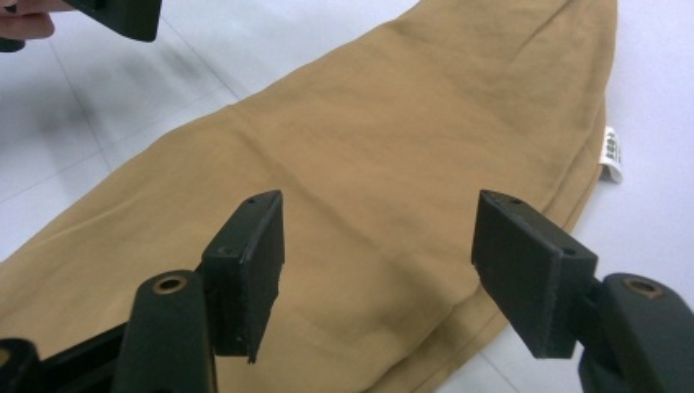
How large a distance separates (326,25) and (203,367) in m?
0.290

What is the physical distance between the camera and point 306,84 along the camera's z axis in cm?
21.3

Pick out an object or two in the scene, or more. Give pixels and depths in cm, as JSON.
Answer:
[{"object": "garment", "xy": [369, 140], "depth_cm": 19.1}, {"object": "white label", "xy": [611, 153], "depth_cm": 17.5}]

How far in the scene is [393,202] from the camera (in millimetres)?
171

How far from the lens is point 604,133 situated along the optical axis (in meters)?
0.182

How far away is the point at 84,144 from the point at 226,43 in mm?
131

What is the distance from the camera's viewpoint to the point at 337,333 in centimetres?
14.4

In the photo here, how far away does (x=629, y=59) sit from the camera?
8.92 inches

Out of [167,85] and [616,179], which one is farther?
[167,85]

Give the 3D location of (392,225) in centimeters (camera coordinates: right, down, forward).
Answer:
(2.1, 1.4, 16.6)

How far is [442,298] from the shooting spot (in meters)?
0.147

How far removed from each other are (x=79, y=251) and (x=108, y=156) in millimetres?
74

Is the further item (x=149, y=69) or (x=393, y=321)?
(x=149, y=69)

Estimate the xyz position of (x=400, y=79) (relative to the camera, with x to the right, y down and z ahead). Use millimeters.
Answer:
(31, -67, 206)

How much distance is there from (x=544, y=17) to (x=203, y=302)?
0.706 feet

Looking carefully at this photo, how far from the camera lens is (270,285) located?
0.084 metres

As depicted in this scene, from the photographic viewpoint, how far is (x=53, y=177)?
221 millimetres

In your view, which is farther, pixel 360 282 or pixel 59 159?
pixel 59 159
